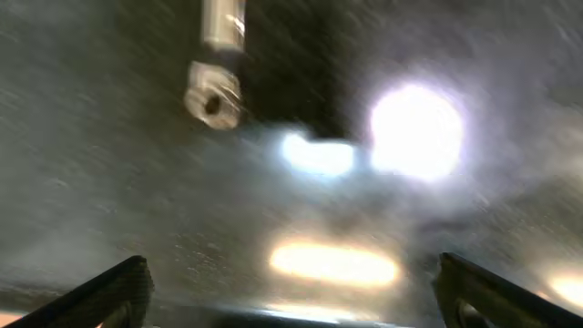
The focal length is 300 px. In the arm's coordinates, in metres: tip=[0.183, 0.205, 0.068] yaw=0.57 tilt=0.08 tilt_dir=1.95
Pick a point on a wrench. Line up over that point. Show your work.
Wrench: at (214, 91)
Spot straight below the gripper: (291, 185)
Offset right in the picture ≈ -0.036 m
Offset up in the picture ≈ 0.049 m
Picture right, in the arm's axes = (cos(yaw), sin(yaw)) = (cos(0.57), sin(0.57)) = (0.842, 0.540)
Picture up, in the arm's axes = (-sin(yaw), cos(yaw)) = (-0.540, 0.842)
Move = offset right × picture right + offset up × picture up = -0.036 × (0.842, 0.540) + 0.049 × (-0.540, 0.842) = (-0.057, 0.022) m
Goal = tip + move = (0.183, 0.205) + (-0.057, 0.022) = (0.126, 0.227) m
Distance to move = √((-0.057)² + 0.022²) = 0.061 m
Lined up before the move (within 0.02 m)? 0.061 ≥ 0.02, so no
